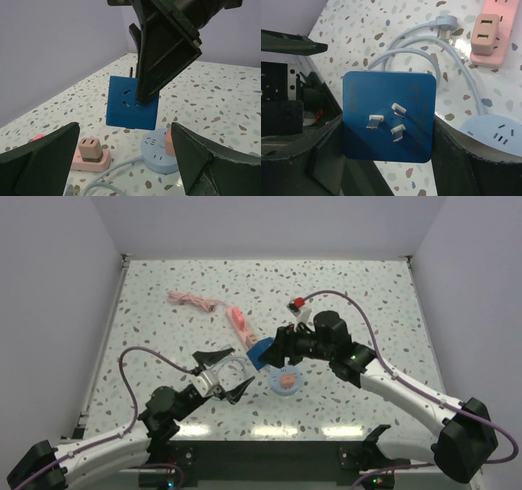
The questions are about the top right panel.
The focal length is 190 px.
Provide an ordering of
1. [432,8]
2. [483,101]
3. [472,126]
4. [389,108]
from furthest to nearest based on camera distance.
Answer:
[432,8] > [483,101] > [472,126] > [389,108]

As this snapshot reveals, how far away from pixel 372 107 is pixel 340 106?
0.371 m

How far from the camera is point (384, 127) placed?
0.121m

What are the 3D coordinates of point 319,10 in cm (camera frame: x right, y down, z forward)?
(-24.6, -29.8, 62.5)

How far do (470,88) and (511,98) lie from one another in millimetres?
58

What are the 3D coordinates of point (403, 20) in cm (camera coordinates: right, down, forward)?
(2.6, -16.5, 39.3)

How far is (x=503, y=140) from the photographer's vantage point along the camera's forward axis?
9.40 inches

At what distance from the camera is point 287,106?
21.8 cm

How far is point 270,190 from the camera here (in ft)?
0.183

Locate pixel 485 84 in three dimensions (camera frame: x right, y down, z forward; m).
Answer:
(0.144, -0.020, 0.286)

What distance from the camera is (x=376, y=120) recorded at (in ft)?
0.388

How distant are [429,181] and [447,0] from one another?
32.5cm

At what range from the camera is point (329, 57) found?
0.530 m

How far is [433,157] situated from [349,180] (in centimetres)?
34.4

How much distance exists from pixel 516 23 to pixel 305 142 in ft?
1.044

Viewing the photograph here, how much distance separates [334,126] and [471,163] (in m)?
0.077

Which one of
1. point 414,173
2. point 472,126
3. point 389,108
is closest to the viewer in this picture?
point 389,108

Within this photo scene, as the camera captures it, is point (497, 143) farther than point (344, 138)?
Yes

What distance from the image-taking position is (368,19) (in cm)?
45.7

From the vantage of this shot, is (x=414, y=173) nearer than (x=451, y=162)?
No

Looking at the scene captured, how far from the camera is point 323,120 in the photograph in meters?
0.491

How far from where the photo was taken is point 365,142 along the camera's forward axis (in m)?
0.123

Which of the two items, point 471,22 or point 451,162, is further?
point 471,22
